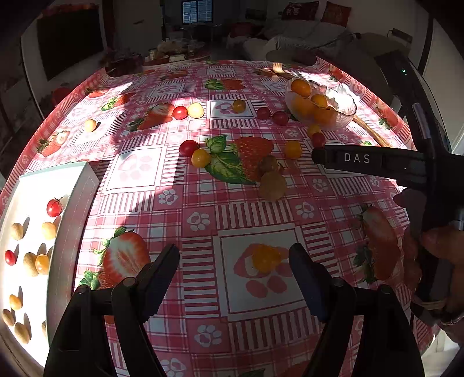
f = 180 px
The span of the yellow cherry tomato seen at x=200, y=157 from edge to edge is 1.9 cm.
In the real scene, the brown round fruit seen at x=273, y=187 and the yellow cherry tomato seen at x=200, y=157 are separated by 7.7 cm, point to point.
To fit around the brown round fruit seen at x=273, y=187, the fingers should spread 2.3 cm.
